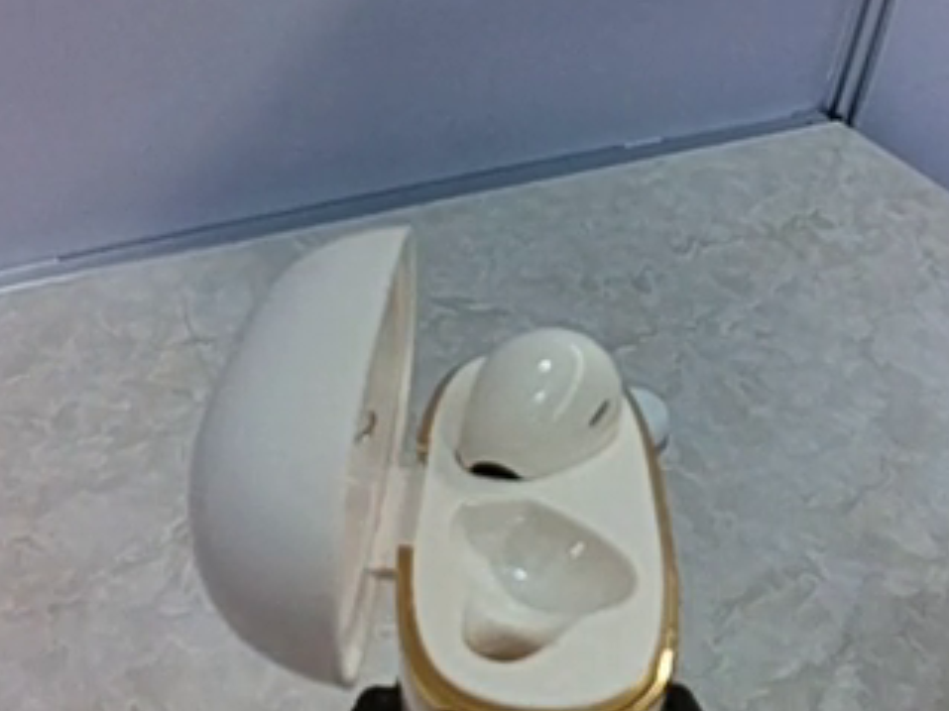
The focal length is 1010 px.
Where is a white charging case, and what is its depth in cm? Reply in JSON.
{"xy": [533, 587], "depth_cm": 7.8}
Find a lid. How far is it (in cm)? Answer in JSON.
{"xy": [296, 459], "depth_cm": 7.4}
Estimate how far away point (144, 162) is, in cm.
62.7
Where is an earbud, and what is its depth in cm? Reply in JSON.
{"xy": [545, 394], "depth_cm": 9.1}
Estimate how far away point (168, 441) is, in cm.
49.6
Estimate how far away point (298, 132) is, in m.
0.687
